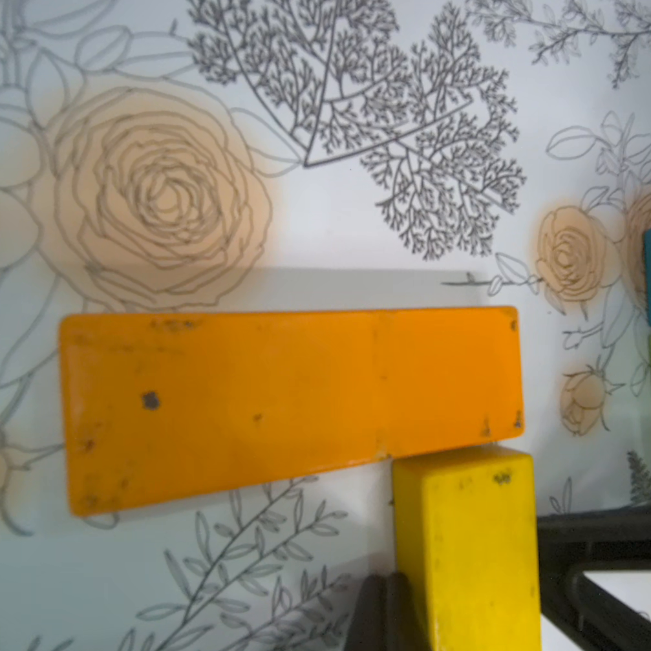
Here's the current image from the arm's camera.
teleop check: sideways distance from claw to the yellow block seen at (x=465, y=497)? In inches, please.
right: 0.7 inches

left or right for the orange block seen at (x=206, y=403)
left

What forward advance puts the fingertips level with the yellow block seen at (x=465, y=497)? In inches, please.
0.3 inches

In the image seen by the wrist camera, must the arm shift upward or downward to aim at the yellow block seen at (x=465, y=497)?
up

